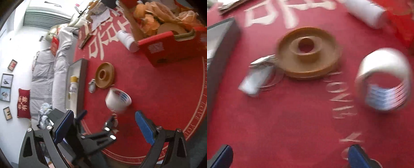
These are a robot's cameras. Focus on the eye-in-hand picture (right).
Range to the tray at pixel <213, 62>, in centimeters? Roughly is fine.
about 16 centimeters

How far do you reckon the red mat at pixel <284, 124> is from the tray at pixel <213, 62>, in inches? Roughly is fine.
about 5 inches

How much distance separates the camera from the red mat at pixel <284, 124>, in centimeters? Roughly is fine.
about 14 centimeters

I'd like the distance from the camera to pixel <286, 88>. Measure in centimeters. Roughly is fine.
about 16 centimeters

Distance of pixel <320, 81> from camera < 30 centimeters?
yes

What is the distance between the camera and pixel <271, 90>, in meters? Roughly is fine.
about 0.16 meters

